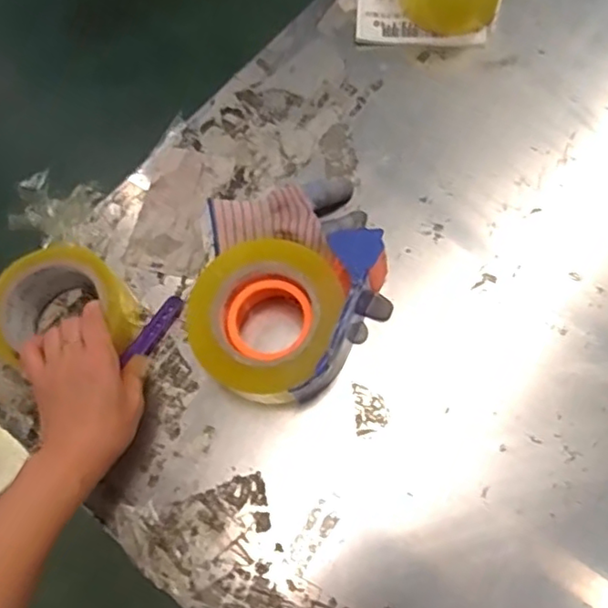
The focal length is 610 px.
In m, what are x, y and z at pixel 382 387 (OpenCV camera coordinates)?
(0.068, 0.073, 0.525)

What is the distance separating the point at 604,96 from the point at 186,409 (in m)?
0.50

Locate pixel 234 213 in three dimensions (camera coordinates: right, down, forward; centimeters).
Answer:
(-6.0, -7.9, 55.4)

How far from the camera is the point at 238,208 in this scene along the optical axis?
555 millimetres

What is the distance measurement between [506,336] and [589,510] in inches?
6.18

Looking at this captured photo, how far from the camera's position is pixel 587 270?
536 millimetres

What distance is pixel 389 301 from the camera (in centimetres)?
54.0

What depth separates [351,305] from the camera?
1.592ft

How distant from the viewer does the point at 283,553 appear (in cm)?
48.3

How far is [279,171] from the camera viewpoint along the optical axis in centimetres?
60.0

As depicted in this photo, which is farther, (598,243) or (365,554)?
(598,243)

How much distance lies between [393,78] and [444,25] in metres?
0.08

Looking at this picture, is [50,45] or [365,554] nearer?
[365,554]

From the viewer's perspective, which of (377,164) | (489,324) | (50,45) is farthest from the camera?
(50,45)

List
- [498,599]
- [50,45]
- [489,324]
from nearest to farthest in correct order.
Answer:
[498,599] → [489,324] → [50,45]

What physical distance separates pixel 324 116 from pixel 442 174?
0.427 feet

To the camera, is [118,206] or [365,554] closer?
[365,554]

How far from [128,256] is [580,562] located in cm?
46.7

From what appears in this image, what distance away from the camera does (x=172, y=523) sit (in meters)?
0.50

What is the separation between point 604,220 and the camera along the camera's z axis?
552mm

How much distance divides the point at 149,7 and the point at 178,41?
109 millimetres

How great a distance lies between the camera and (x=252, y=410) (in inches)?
20.64

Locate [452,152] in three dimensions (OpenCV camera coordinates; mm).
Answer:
(143, -144, 589)
